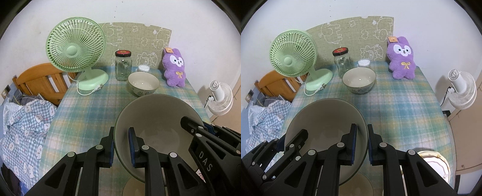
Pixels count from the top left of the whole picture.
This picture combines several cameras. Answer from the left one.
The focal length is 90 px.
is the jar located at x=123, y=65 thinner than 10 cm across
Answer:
Yep
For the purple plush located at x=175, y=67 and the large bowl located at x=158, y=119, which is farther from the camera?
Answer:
Farther: the purple plush
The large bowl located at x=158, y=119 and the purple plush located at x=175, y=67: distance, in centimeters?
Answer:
37.4 cm or so.
